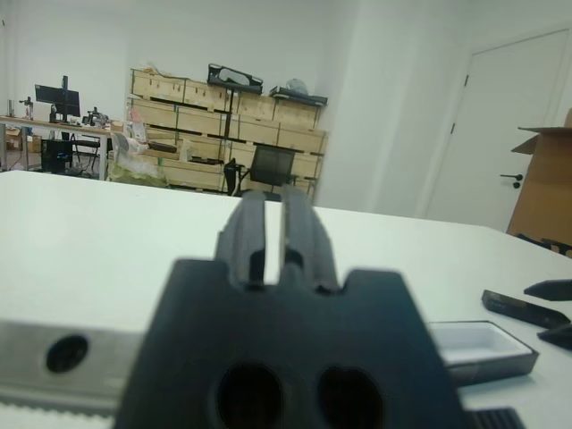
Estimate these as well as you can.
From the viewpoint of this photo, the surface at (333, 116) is 3.05 m away.
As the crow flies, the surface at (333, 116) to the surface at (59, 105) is 3.26 m.
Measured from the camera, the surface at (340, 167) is 3.19 m away.
